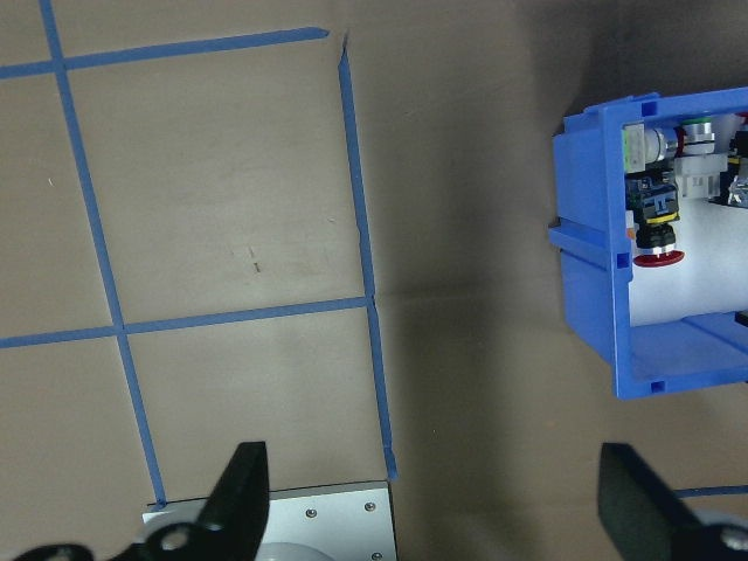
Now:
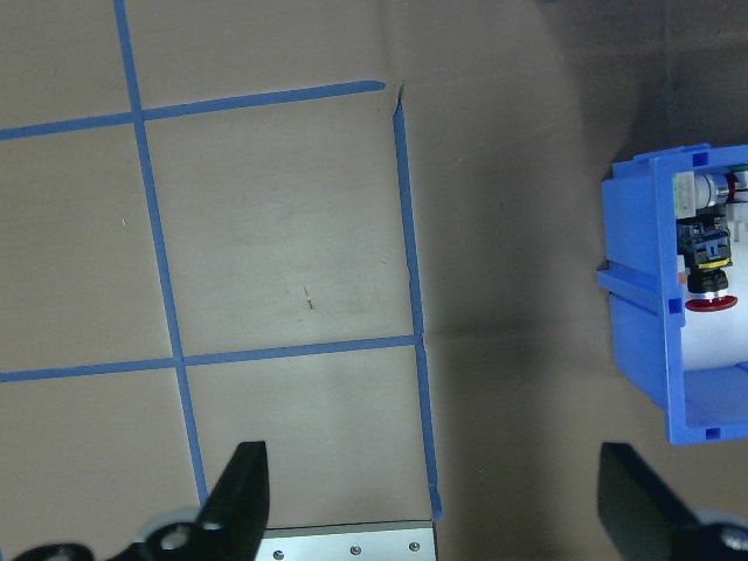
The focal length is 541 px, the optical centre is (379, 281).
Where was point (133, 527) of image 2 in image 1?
[80, 501]
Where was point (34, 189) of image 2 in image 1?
out of view
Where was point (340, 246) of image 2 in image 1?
[286, 205]
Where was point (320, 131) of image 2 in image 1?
[261, 82]
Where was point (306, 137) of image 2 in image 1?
[246, 88]
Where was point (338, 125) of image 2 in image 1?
[280, 76]
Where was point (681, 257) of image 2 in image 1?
[630, 213]
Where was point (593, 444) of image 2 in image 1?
[545, 401]
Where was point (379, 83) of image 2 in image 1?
[322, 30]
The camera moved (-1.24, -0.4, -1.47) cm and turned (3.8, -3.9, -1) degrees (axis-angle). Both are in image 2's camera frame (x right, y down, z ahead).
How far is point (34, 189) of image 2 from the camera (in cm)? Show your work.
In image 1: out of view, so can't triangulate
Depth ≈ 51.7 cm
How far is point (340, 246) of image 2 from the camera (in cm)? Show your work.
In image 1: (286, 205)
Lens distortion: small
With the camera's turn undone = (286, 205) rotated by (-3.8, 3.9, 1) degrees = (325, 241)
Parallax in x = 325 - 340 = -15 px
Pixels from centre = 325 - 379 = -54 px
Depth = (focal length * move right - pixels from centre * move ahead) / parallax = (541 * (-1.24) - (-54) * (-1.47)) / (-15) = (-670.84 - 79.38) / (-15) = -750.22 / (-15) = 50.0 cm
